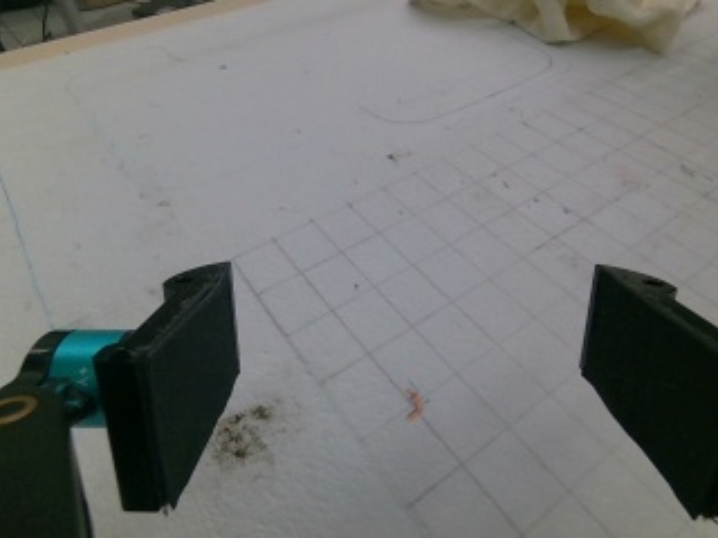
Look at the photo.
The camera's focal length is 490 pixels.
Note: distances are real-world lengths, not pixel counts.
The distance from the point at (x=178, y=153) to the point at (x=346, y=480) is 7.6 inches.
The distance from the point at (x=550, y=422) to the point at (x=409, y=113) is 7.6 inches.
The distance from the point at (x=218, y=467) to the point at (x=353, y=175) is 5.8 inches.
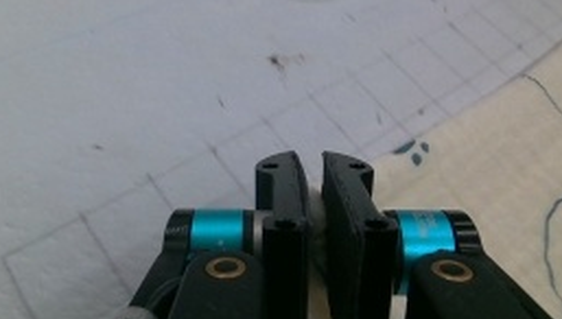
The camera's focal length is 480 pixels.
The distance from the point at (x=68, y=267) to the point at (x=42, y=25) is 3.2 inches.
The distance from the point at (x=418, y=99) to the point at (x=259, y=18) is 2.5 inches.
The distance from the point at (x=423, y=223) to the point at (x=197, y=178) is 2.7 inches.
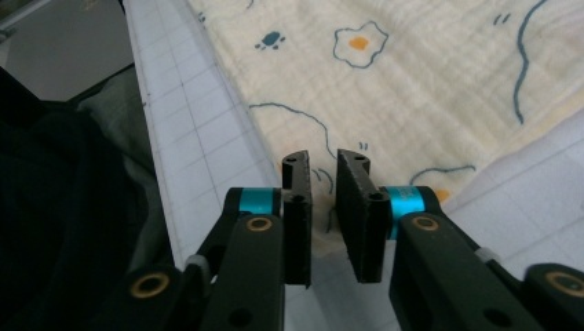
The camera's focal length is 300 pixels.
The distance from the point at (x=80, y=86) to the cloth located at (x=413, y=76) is 66.9 inches.
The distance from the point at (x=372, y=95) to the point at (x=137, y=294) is 4.5 inches.
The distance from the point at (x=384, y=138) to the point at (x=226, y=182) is 2.8 inches.
